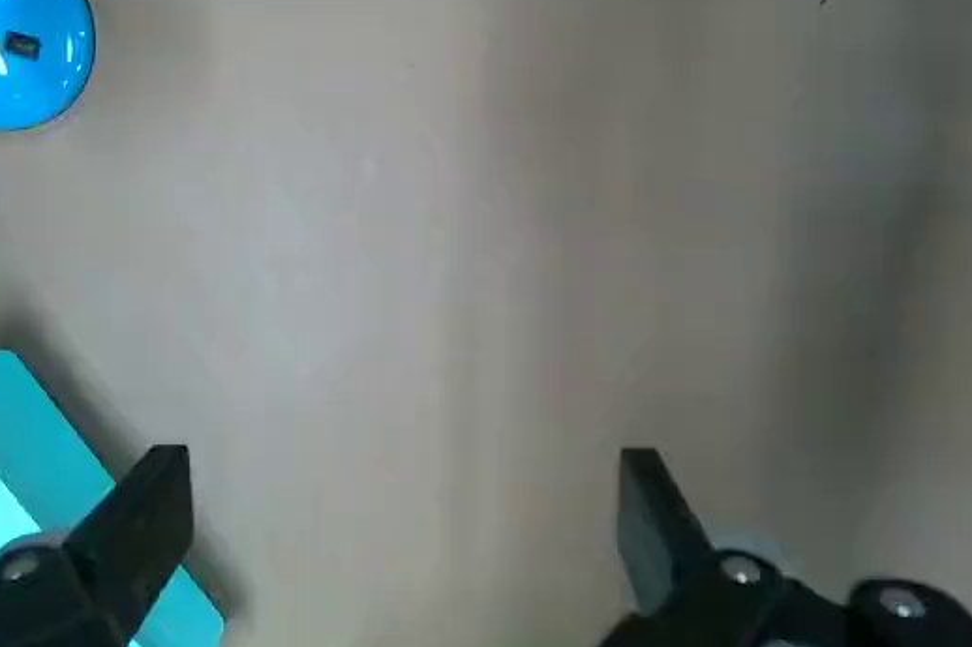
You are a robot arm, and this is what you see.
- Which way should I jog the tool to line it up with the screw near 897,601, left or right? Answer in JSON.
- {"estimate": "right"}
